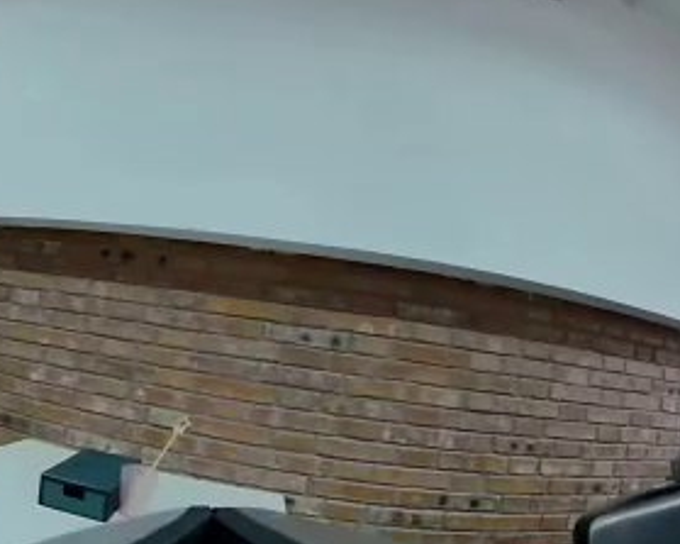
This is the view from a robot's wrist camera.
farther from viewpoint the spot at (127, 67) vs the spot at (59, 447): the spot at (127, 67)
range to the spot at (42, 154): 85.6cm
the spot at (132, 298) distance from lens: 93.4cm
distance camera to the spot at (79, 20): 101.3cm
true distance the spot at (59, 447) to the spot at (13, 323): 43.3cm
